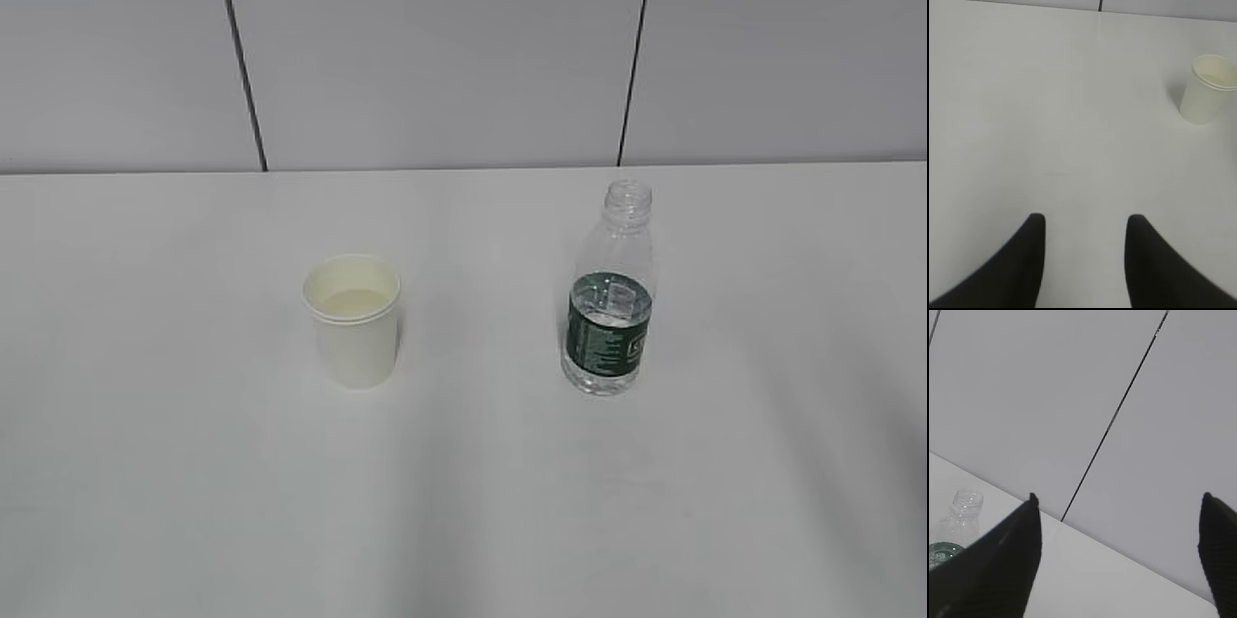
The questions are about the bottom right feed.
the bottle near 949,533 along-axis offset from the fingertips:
19 cm
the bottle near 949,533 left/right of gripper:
Left
